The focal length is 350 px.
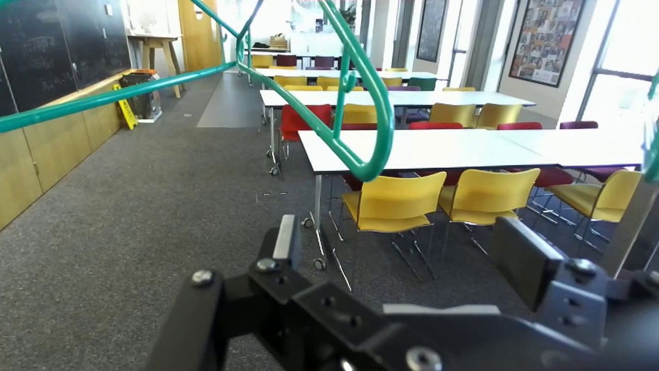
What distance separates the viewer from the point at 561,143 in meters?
2.47

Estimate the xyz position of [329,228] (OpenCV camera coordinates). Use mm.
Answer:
(39, 337, 2733)

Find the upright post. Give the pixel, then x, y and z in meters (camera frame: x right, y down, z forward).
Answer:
(631, 226), at (0.307, 0.041, 0.352)

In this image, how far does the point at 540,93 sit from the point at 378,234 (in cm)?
316.2

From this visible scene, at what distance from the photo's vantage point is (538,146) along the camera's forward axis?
239.3cm

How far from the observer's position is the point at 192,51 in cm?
703.4

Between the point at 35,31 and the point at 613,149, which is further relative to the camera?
the point at 35,31

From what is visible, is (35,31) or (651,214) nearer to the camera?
(651,214)

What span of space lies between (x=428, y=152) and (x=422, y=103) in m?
1.63

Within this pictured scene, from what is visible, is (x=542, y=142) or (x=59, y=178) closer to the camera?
(x=542, y=142)

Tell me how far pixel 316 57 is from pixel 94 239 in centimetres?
486.5

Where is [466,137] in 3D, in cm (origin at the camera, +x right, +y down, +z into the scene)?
(102.0, -34.2, 252.4)

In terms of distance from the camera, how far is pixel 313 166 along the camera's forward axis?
1886 mm

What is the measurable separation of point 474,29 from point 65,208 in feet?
17.51

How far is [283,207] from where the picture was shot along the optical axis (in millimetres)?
2995

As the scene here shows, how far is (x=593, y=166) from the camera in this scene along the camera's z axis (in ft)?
6.96

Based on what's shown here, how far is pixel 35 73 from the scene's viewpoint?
9.690 feet

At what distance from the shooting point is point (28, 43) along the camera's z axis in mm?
2864
